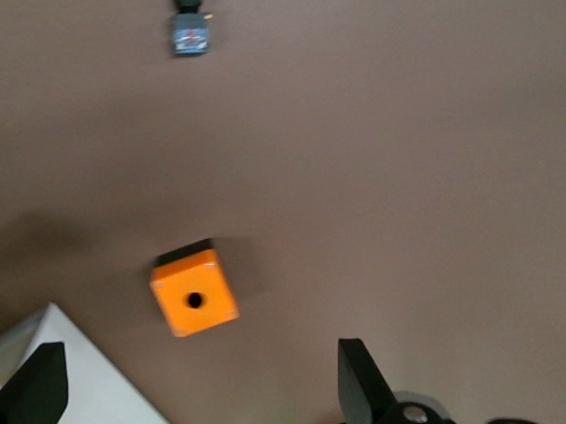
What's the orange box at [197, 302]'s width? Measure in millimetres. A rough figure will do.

78mm

